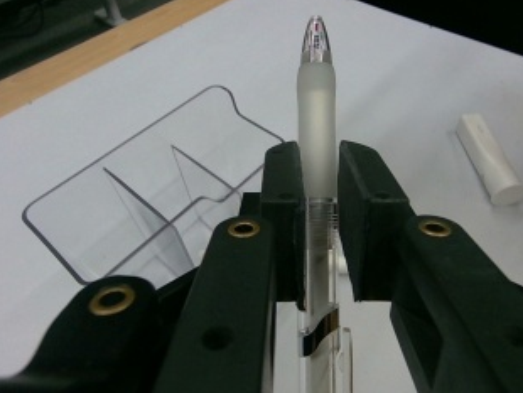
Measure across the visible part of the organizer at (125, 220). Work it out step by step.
Real size ≈ 13.0 cm
Edges: (64, 266), (270, 131)
Apparent size = √((270 - 64)² + (266 - 131)²) = 246 px
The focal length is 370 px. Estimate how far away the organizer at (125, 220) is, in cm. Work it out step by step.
Depth = focal length · real size / apparent size = 370 · 13.0 / 246 = 19.6 cm
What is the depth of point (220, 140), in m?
0.255
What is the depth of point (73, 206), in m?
0.189
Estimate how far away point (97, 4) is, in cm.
189.9
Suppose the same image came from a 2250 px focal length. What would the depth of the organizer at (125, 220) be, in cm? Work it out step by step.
Depth = focal length · real size / apparent size = 2250 · 13.0 / 246 = 118.9 cm
